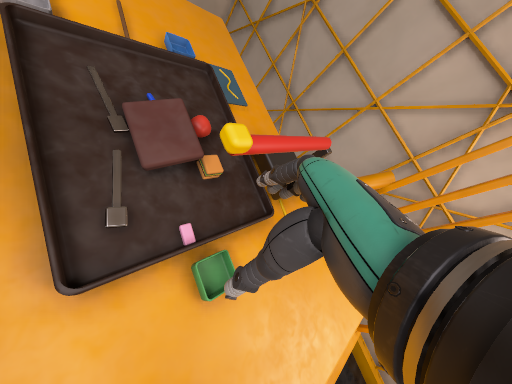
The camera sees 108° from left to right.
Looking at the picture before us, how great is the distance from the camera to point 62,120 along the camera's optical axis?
31.8 centimetres

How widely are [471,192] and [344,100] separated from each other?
3.022ft

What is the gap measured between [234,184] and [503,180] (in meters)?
0.766

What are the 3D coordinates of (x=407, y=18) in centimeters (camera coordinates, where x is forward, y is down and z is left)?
(97.6, -90.3, -78.9)

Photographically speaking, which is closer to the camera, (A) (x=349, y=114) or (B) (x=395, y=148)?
(B) (x=395, y=148)

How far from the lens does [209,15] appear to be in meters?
0.770

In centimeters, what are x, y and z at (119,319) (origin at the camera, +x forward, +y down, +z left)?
(27.1, 18.4, 19.7)

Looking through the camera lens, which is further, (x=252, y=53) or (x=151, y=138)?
(x=252, y=53)

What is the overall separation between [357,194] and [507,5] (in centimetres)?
136.8

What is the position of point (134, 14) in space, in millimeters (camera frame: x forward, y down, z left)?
(530, -502, 343)

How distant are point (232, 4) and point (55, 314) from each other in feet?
8.384

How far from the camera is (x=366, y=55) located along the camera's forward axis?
1131 millimetres

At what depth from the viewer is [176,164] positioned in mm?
408

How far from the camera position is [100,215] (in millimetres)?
298

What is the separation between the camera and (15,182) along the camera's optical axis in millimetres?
266

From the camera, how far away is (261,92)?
69.74 inches

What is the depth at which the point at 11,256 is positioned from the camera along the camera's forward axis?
0.238 meters

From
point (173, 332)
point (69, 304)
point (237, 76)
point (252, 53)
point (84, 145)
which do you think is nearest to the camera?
point (69, 304)

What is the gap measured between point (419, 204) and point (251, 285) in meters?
0.812

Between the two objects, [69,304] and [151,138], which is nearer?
[69,304]

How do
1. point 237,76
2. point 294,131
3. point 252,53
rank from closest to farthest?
1. point 237,76
2. point 294,131
3. point 252,53

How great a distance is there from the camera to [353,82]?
120.6 centimetres

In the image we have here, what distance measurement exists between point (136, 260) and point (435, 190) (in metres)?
1.373
